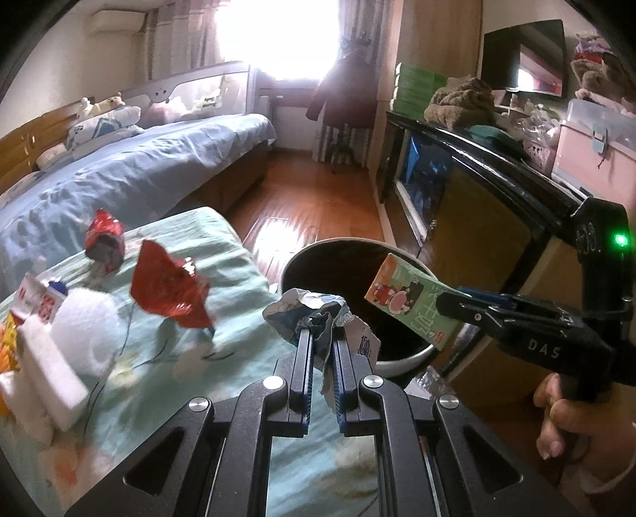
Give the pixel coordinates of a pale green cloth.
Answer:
(222, 255)

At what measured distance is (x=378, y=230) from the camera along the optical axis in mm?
1346

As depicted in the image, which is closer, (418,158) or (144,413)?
(144,413)

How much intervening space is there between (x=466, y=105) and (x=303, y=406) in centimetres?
110.4

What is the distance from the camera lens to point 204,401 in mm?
63

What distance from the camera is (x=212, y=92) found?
1.404 metres

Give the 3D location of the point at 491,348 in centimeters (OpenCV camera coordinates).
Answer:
(33.7, 15.0, 39.4)

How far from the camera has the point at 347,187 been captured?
5.914 feet

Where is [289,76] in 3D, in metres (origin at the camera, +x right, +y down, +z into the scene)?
(-0.334, -1.960, 1.862)

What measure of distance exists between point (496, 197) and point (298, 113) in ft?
7.647

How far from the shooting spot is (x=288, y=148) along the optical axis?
7.773ft

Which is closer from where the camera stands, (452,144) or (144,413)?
(144,413)

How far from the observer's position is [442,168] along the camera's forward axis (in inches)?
29.46

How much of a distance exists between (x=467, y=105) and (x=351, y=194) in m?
1.090

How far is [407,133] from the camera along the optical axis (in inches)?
44.90

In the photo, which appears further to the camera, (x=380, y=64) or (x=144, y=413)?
(x=380, y=64)

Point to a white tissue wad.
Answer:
[85,326]

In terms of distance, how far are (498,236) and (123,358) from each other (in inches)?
23.92

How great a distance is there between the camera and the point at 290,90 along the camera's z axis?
196.9 cm
